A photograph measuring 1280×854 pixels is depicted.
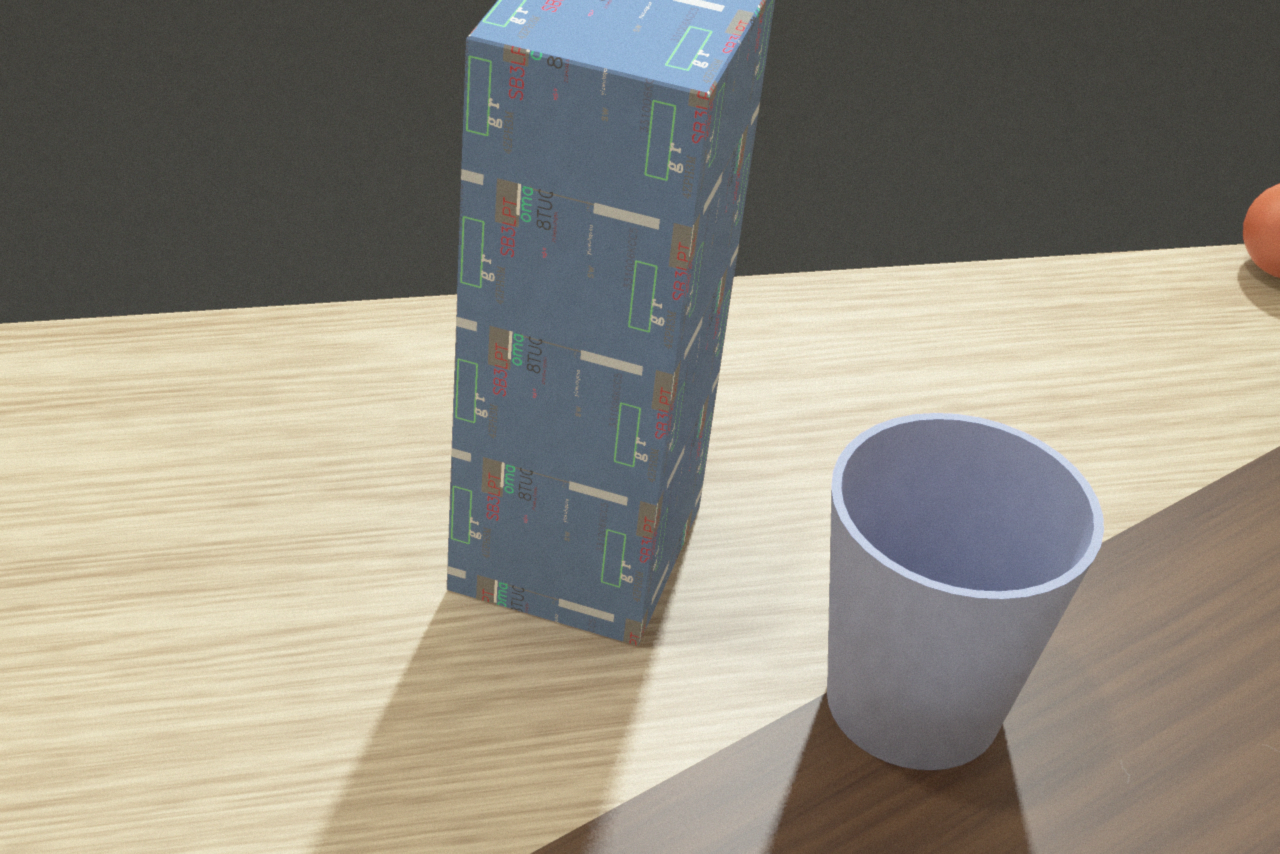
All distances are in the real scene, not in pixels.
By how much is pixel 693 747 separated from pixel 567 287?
15.8 cm

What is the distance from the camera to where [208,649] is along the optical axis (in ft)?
2.098

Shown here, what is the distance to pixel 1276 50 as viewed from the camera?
9.361 feet

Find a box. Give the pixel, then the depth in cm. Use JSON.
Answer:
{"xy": [594, 294], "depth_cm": 57.2}

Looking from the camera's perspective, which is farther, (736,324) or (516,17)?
(736,324)

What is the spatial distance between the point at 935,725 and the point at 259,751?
8.32 inches

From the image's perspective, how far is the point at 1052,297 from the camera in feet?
2.743

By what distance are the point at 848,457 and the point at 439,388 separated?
0.209 m

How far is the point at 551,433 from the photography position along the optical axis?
61.0 centimetres

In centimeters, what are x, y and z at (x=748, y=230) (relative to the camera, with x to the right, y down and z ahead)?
(13.2, -23.9, 237.2)

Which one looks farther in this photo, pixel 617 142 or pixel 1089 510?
pixel 1089 510

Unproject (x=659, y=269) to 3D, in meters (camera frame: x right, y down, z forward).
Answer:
(0.006, -0.045, 0.559)

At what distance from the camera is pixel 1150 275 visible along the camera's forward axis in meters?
0.856

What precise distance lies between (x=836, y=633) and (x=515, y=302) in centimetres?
14.5

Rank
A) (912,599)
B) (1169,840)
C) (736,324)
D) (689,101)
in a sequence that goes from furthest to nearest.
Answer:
(736,324), (1169,840), (912,599), (689,101)

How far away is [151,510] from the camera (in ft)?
2.254

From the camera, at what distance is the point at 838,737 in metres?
0.634

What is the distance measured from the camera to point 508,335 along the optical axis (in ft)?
1.941
